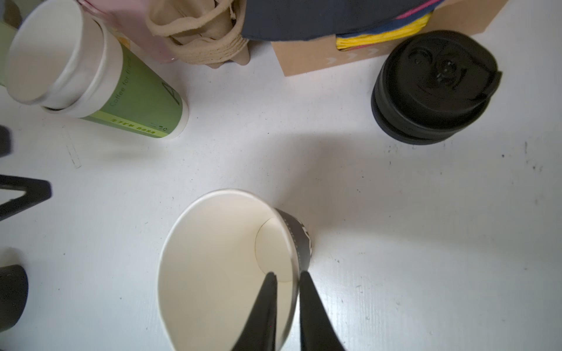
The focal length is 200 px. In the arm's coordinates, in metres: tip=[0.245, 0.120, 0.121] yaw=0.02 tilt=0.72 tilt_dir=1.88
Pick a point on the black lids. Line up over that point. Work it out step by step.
Black lids: at (435, 88)
Going straight down, the gripper lands at: (312, 247)
Gap right in the picture ≈ 0.106 m
Gap up in the picture ≈ 0.122 m
Picture right, in the arm's axes = (cos(yaw), sin(yaw)) = (cos(0.02), sin(0.02)) = (1.000, 0.020)
Picture up, in the arm's axes = (-sin(yaw), cos(yaw)) = (-0.020, 1.000)
Move = gap right · picture right + gap up · picture up = 0.106 · (1.000, 0.020) + 0.122 · (-0.020, 1.000) = (0.104, 0.124) m
Target = tip + move = (0.245, 0.120) + (0.104, 0.124) = (0.349, 0.244) m
Length of the move = √(0.104² + 0.124²) = 0.162 m
Lined up to begin with (within 0.02 m)? 0.162 ≥ 0.02, so no
